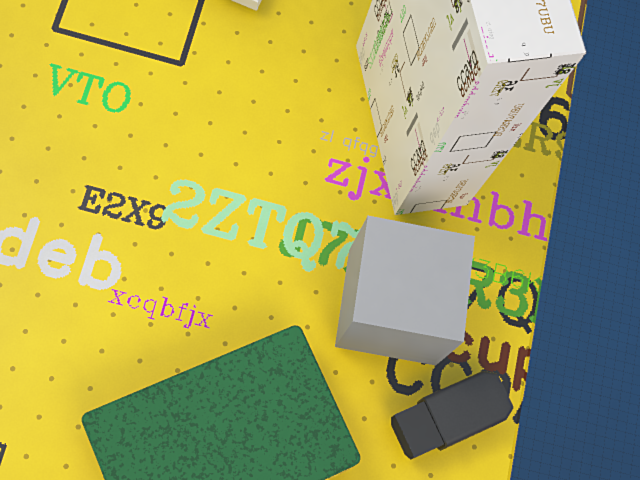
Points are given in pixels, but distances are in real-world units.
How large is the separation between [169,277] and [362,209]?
10.0cm

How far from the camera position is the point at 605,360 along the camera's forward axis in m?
1.376

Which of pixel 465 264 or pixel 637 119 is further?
pixel 637 119

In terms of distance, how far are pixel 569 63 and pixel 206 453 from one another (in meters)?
0.216

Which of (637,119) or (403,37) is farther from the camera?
(637,119)

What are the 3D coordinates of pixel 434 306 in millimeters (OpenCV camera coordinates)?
(50, 29, 454)

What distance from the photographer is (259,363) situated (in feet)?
1.503

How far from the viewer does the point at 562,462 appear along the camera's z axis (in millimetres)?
1324

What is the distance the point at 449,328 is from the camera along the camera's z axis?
45.2cm

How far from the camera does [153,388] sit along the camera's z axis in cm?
44.8

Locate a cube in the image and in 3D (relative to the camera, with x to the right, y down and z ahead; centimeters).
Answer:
[405,291], at (3.7, 2.2, 45.5)

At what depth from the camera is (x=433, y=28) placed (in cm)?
42.3

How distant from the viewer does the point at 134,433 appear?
44.1cm

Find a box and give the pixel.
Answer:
[459,88]

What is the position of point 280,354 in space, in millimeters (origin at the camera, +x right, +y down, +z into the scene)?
(-17, 50, 461)

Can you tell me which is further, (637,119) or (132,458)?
(637,119)

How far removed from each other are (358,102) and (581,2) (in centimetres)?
14.3

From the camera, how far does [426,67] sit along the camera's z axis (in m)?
0.438

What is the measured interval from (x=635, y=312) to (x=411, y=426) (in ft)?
3.310
